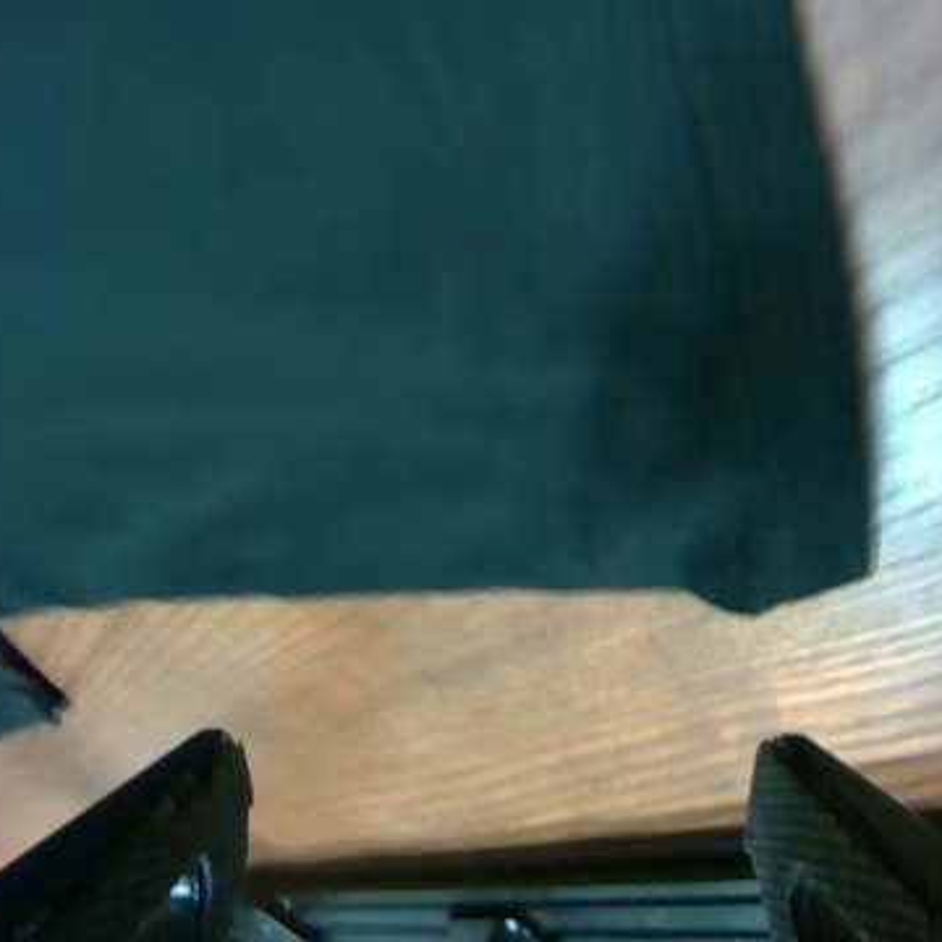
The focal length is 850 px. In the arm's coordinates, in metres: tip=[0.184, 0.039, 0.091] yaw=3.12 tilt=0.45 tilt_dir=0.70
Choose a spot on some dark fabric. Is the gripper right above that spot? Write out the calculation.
Dark fabric: pixel (200, 296)
Where the gripper would land: (679, 318)
Gap right in the image ≈ -0.120 m
Gap up in the image ≈ -0.020 m (as if seen from straight overhead; perspective puts the point's pixel above the landing spot)
Image right, in the arm's axes = (cos(yaw), sin(yaw)) = (cos(3.12), sin(3.12)) = (-1.000, 0.022)
Image up, in the arm's axes = (-sin(yaw), cos(yaw)) = (-0.022, -1.000)
Move = gap right × image right + gap up × image up = -0.120 × (-1.000, 0.022) + (-0.020) × (-0.022, -1.000) = (0.120, 0.017) m
New position = tip + move = (0.184, 0.039) + (0.120, 0.017) = (0.304, 0.056) m
Distance to move = √(0.120² + 0.017²) = 0.121 m
Lined up (within 0.02 m)? 0.121 ≥ 0.02, so no
